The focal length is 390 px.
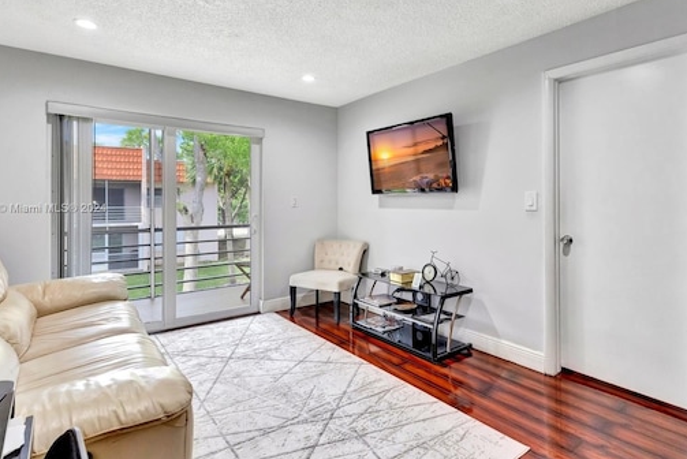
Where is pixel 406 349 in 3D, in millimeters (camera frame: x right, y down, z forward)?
(506, 935, 3109)

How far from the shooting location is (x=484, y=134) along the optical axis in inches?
118

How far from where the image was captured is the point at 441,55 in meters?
2.98

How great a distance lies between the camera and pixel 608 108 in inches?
92.1

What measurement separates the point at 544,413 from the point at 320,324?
7.22ft

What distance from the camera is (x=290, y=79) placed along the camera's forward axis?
12.0ft

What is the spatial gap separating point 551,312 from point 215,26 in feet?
9.75

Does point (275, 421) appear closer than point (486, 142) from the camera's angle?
Yes

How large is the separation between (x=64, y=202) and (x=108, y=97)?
95 cm

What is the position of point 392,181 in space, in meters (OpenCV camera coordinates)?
(0.49, -0.48, 3.77)

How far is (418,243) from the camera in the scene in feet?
12.0

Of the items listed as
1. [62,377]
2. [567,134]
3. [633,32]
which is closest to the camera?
[62,377]

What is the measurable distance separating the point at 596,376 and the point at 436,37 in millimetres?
2544

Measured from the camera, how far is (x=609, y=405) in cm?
223

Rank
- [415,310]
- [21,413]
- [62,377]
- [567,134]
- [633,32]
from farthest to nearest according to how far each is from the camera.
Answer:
[415,310], [567,134], [633,32], [62,377], [21,413]

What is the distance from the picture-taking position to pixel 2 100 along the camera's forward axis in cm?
302

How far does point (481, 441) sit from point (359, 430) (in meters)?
0.61

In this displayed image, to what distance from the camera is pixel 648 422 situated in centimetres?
204

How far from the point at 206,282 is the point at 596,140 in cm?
366

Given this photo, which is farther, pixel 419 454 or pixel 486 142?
pixel 486 142

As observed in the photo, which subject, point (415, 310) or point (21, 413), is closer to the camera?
point (21, 413)

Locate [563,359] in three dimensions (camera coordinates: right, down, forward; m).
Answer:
(1.55, 0.91, 2.69)

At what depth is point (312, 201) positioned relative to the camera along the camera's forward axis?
4617mm
